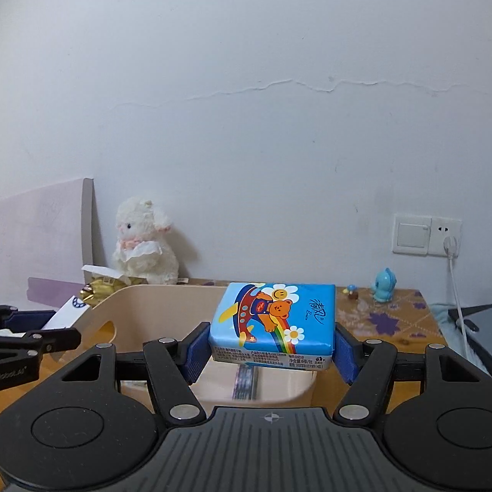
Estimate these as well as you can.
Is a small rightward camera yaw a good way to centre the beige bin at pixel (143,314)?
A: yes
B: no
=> B
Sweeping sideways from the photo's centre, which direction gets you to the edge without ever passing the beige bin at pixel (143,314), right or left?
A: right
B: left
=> A
